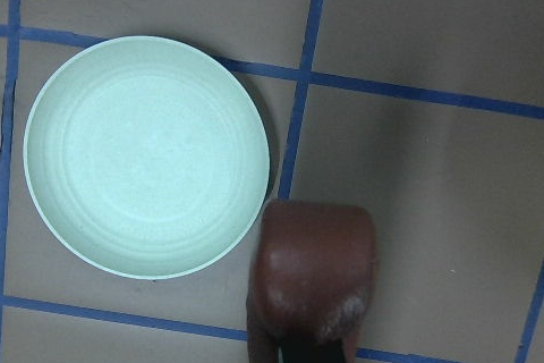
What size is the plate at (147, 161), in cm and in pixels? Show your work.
Physical size ≈ 19.9 cm
Edges: (24, 157), (268, 157)
Size in pixels = 268 − 24 = 244 px
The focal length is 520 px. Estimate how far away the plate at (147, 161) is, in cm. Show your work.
Distance = focal length × physical size / size in pixels = 520 × 19.9 / 244 = 42.4 cm
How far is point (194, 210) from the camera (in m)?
0.458
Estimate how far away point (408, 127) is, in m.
0.445
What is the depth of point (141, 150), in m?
0.448
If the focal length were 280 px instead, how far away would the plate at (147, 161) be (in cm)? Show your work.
Distance = focal length × physical size / size in pixels = 280 × 19.9 / 244 = 22.8 cm
